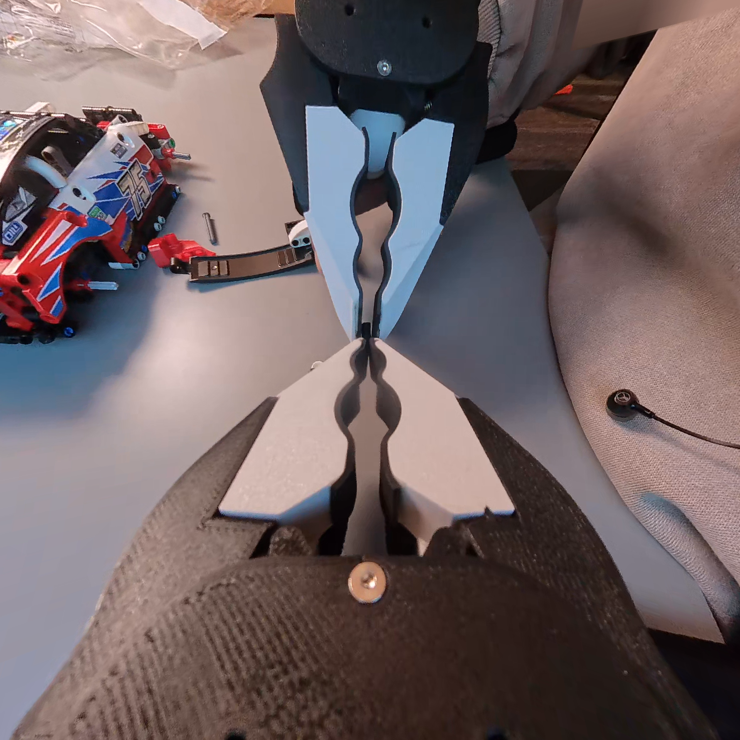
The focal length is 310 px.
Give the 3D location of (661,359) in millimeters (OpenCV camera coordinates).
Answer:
(140, -5, 149)

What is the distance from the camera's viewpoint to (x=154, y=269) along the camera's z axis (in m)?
0.221

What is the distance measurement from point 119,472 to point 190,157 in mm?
261

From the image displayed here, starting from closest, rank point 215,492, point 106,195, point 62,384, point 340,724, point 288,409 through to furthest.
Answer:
1. point 340,724
2. point 215,492
3. point 288,409
4. point 62,384
5. point 106,195

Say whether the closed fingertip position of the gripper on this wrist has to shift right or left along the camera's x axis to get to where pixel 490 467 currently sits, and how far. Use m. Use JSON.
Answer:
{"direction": "right", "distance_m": 0.029}

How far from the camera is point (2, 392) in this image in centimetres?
17.2

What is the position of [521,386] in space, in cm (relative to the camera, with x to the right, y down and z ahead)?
(9.1, 1.0, 18.6)

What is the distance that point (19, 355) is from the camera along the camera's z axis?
0.183 metres

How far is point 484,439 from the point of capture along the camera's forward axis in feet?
0.269

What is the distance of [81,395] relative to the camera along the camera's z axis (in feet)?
0.567

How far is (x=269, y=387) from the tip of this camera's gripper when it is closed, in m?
0.069

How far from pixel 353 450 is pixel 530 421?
5.35 inches

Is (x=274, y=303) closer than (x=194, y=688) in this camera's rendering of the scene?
No

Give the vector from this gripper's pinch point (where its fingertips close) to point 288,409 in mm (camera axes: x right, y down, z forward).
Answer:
(-24, 26, -61)

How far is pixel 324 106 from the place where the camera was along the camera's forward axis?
0.130 m

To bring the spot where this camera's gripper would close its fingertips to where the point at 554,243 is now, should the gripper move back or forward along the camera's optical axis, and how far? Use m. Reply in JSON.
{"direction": "forward", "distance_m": 0.091}

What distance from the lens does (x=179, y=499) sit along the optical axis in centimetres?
6.6

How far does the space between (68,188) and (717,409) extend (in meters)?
0.355

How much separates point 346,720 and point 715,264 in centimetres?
20.6

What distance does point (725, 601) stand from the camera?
0.132 metres

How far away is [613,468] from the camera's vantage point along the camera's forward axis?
157mm

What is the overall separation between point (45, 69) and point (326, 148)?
50.5 cm

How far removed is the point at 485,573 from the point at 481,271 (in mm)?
220

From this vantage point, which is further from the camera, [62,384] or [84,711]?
[62,384]

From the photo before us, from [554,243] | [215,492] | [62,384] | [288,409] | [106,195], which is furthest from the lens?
[554,243]

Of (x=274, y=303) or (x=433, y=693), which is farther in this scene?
(x=274, y=303)

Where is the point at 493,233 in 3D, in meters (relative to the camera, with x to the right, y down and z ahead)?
(0.101, -0.111, 0.254)
